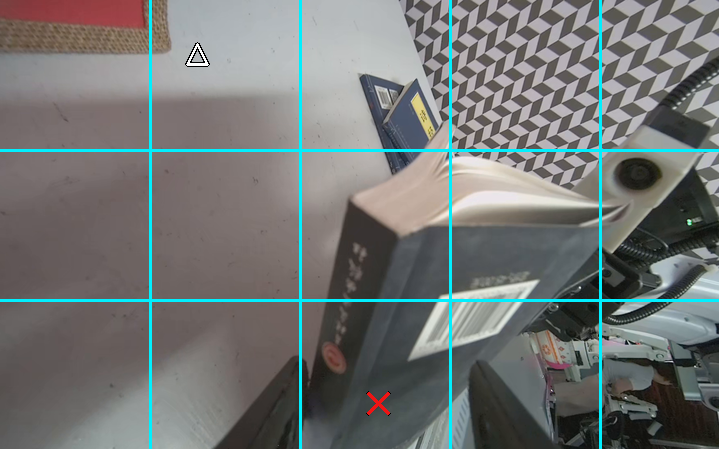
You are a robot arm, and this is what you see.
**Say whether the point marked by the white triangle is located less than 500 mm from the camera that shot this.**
yep

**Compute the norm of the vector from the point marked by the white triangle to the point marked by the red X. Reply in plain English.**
~264 mm

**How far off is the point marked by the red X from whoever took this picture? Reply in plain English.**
The depth is 91 mm.

